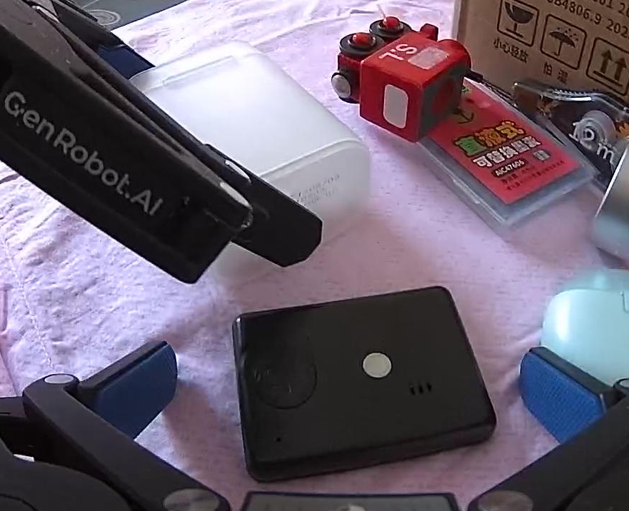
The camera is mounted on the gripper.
[request] Say the depth of the surface at (355, 3).
[reply] Roughly 30.9 cm.
[request] So how far is the surface at (86, 33) from the surface at (382, 133)?
[reply] Roughly 12.8 cm.
[request] Range to the surface at (169, 26)?
[reply] Roughly 30.3 cm.
[request] Please compute the straight-line distance between the surface at (355, 3) and the surface at (169, 26).
[reply] Roughly 11.8 cm.
[request] Does the surface at (373, 260) sit beyond the 7 cm mark from the camera?
[reply] Yep.
[request] What depth does the camera see the surface at (382, 133) at?
[reply] Roughly 22.3 cm.
[request] does the surface at (86, 33) sit further than 11 cm away from the lens
[reply] Yep.
[request] For this image, is the camera closer to the surface at (45, 229) or not, when compared with the surface at (238, 4)?
[reply] Yep.
